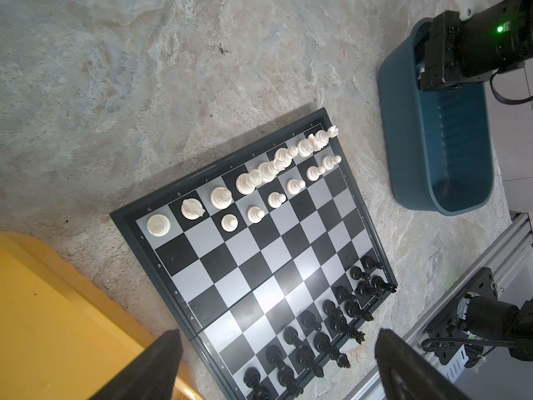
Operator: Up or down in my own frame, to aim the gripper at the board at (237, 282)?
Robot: You'd move down.
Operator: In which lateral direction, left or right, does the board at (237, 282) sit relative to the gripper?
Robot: I'm going with left.
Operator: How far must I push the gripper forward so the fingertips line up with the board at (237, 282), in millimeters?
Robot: About 112 mm, forward only.
